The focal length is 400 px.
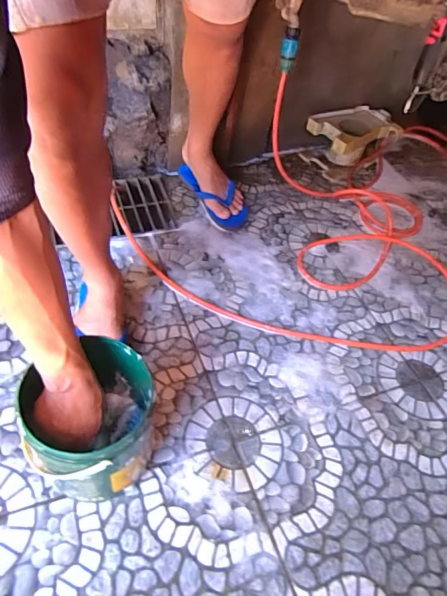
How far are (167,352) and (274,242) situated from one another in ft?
1.390

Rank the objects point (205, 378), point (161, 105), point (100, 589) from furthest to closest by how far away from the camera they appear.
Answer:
1. point (161, 105)
2. point (205, 378)
3. point (100, 589)

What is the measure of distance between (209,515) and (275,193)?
85.2cm

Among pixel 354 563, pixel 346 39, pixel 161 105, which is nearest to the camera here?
pixel 354 563

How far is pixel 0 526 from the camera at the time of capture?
531 mm

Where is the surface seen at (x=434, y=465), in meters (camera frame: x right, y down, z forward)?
(0.369, 0.295, 0.690)

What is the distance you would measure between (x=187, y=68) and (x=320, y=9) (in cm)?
48.8

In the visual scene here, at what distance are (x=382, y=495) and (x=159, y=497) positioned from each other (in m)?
0.365

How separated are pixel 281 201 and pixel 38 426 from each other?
0.868 meters

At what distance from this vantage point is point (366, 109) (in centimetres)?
129.5

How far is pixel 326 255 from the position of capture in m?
1.009

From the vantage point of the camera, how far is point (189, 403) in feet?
2.324

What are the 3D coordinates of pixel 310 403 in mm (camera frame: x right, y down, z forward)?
(162, 199, 738)

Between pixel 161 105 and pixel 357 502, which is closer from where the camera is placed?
pixel 357 502

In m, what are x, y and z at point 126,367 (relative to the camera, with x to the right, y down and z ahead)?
(-0.141, 0.102, 0.567)

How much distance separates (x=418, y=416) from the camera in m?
0.749

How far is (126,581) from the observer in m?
0.514

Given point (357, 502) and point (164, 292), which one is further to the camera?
point (164, 292)

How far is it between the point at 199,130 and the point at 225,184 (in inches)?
6.12

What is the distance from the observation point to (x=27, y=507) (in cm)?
55.5

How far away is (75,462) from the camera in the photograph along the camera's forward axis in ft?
1.438

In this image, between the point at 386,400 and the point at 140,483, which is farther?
the point at 386,400

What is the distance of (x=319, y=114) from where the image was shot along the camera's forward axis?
3.992 feet
